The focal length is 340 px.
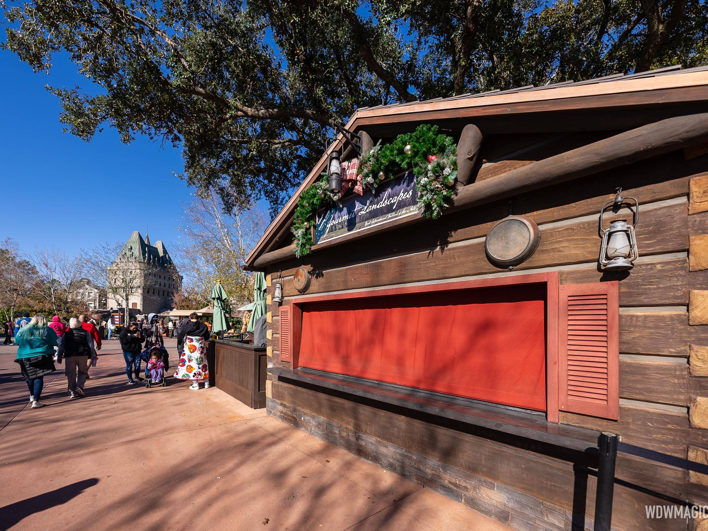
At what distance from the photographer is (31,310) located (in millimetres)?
30939

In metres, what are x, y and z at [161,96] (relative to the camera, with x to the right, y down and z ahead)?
(-4.67, -4.09, 8.23)

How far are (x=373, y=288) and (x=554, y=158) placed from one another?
253 centimetres

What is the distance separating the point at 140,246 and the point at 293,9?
244 ft

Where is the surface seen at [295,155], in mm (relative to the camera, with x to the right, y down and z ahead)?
(-2073, -3882, 12050)

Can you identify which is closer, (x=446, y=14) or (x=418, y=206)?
(x=418, y=206)

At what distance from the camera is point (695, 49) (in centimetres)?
979

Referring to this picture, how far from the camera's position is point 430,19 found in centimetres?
860

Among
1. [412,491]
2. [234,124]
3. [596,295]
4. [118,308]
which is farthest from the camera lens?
[118,308]

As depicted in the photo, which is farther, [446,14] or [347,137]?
[446,14]

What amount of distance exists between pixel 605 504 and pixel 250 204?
48.4 ft

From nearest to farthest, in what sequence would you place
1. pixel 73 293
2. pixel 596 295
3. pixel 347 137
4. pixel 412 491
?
pixel 596 295 < pixel 412 491 < pixel 347 137 < pixel 73 293

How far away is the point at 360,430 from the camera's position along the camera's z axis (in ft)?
14.9

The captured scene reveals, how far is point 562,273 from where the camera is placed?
283cm

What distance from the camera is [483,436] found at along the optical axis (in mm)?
3226

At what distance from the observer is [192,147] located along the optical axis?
33.7 feet

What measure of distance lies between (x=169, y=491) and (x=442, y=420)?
3063 mm

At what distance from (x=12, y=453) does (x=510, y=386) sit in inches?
252

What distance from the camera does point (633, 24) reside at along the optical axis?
8.54 meters

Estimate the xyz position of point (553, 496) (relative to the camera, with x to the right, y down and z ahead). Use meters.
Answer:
(1.60, 1.87, 2.77)

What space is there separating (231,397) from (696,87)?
8.58 m

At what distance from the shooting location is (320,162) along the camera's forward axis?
5238 mm

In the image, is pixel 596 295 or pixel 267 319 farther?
pixel 267 319
